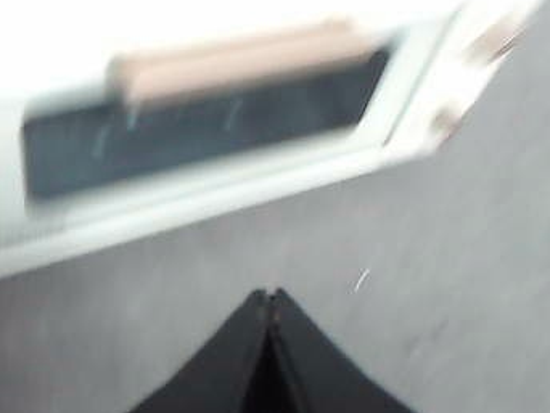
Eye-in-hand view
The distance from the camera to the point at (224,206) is 49.8 centimetres.
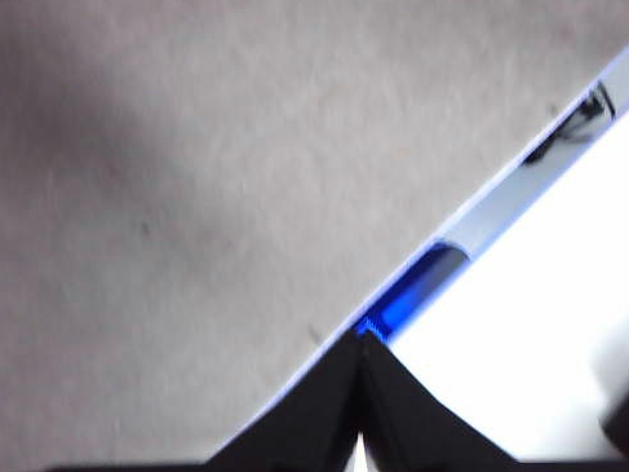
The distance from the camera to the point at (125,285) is 31.6 centimetres.
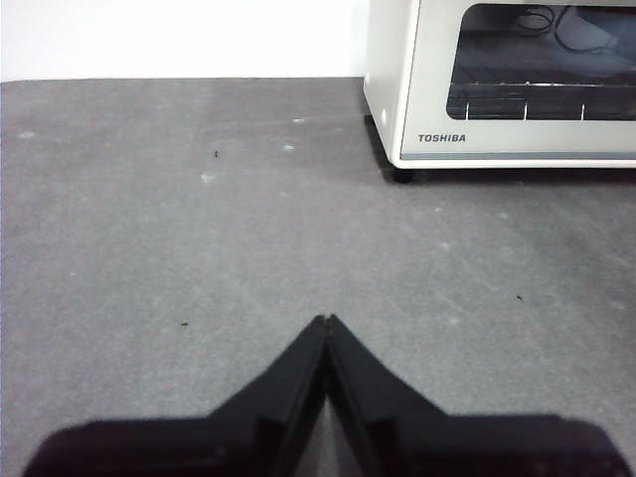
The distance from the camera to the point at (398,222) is 37.1 centimetres.
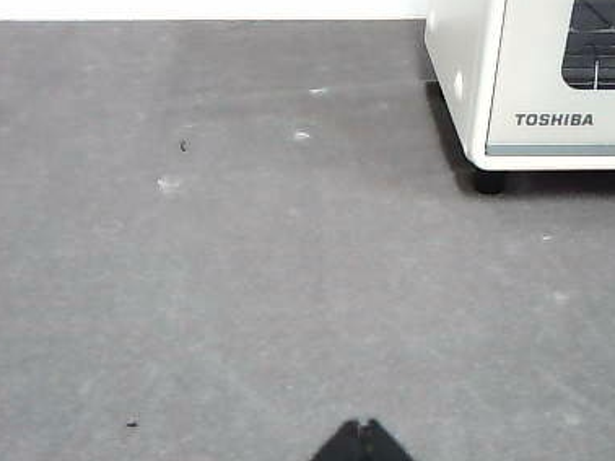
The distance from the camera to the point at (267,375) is 29.5 centimetres.
